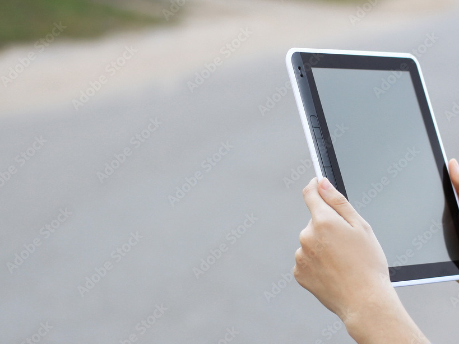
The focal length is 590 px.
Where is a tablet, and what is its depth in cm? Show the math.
Location: (385, 157)
Edges: (326, 50), (449, 280)
Apparent size = sqrt((449 - 326)^2 + (280 - 50)^2) = 261 px
Real size ≈ 27.0 cm
Distance = focal length * real size / apparent size = 590 * 27.0 / 261 = 61.0 cm
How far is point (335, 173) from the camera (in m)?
0.564
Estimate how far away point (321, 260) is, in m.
0.536
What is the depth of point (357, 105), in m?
0.611
